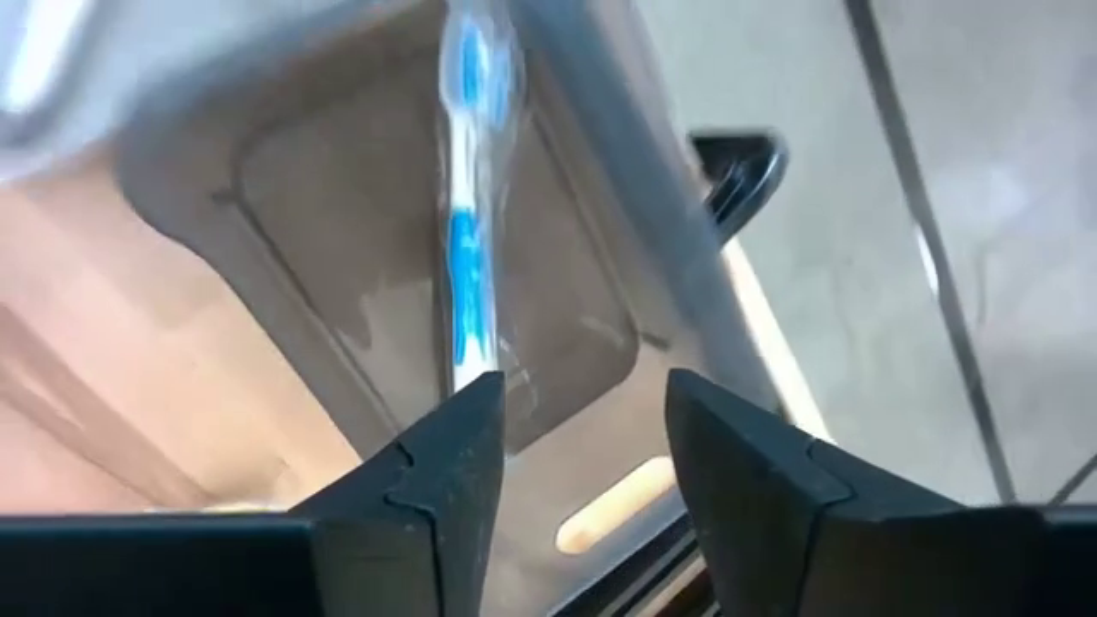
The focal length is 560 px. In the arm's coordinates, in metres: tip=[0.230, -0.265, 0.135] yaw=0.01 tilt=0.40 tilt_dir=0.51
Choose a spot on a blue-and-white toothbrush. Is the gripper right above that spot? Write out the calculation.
Blue-and-white toothbrush: at (477, 62)
Spot straight below the gripper: (466, 302)
Gap right in the image ≈ 0.001 m
Gap up in the image ≈ 0.086 m
Image right, in the arm's axes = (cos(yaw), sin(yaw)) = (cos(0.01), sin(0.01)) = (1.000, 0.010)
Image up, in the arm's axes = (-sin(yaw), cos(yaw)) = (-0.010, 1.000)
Move = gap right · image right + gap up · image up = 0.001 · (1.000, 0.010) + 0.086 · (-0.010, 1.000) = (0.000, 0.086) m
Target = tip + move = (0.230, -0.265) + (0.000, 0.086) = (0.230, -0.179) m
Length of the move = √(0.000² + 0.086²) = 0.086 m
Lined up (within 0.02 m)? 0.086 ≥ 0.02, so no
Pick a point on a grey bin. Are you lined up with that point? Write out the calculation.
Grey bin: at (280, 168)
Spot straight below the gripper: (466, 302)
Gap right in the image ≈ -0.065 m
Gap up in the image ≈ 0.051 m
Image right, in the arm's axes = (cos(yaw), sin(yaw)) = (cos(0.01), sin(0.01)) = (1.000, 0.010)
Image up, in the arm's axes = (-sin(yaw), cos(yaw)) = (-0.010, 1.000)
Move = gap right · image right + gap up · image up = -0.065 · (1.000, 0.010) + 0.051 · (-0.010, 1.000) = (-0.066, 0.050) m
Target = tip + move = (0.230, -0.265) + (-0.066, 0.050) = (0.164, -0.215) m
Length of the move = √((-0.066)² + 0.050²) = 0.083 m
Lined up (within 0.02 m)? 0.083 ≥ 0.02, so no
